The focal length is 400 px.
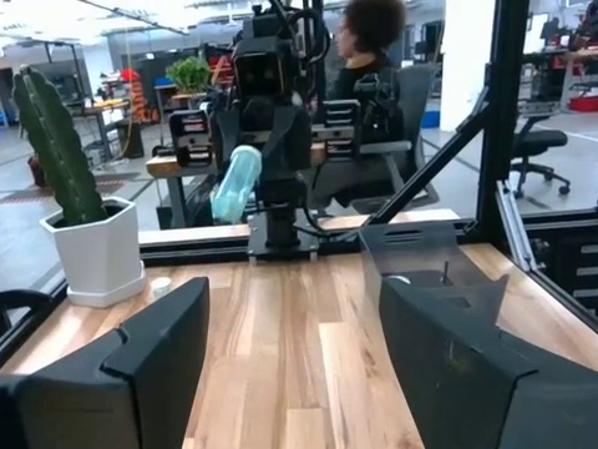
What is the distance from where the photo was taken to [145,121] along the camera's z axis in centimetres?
479.8

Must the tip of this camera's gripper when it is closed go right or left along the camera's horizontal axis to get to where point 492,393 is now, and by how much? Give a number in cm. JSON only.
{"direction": "right", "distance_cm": 2.9}

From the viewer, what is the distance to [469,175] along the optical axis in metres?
3.87

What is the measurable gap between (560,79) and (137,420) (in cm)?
629.0

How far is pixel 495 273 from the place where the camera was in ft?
2.13

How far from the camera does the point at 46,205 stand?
4210 mm

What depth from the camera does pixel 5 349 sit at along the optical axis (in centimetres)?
50.2

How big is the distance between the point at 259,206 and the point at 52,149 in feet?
1.11

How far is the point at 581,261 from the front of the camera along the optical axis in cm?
75.3

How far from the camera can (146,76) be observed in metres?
4.65

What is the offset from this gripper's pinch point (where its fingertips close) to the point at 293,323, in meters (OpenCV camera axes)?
(-0.010, 0.115, 0.440)

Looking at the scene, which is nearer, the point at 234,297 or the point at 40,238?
the point at 234,297

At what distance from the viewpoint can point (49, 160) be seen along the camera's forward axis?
55.6cm

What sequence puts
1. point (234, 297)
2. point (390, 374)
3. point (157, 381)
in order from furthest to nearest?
point (234, 297)
point (390, 374)
point (157, 381)

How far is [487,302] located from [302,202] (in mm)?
351

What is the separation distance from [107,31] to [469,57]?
4.03 meters

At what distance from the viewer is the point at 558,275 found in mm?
760

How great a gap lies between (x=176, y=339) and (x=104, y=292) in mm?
611

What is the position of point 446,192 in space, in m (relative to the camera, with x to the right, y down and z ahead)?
(1.214, -0.263, 3.455)

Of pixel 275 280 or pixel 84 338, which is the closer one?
pixel 84 338

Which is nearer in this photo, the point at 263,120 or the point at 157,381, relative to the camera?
the point at 157,381

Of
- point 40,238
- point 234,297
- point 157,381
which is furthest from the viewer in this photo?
point 40,238

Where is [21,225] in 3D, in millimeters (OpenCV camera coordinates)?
(-2671, 6, 3653)

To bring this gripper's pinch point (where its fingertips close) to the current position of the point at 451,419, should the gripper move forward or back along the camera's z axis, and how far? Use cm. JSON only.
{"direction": "back", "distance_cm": 3.4}

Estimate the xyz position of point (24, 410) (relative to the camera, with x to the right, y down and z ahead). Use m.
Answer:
(-0.025, 0.017, 0.034)

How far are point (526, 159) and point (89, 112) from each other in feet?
15.15

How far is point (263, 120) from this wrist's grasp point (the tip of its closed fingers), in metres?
0.32
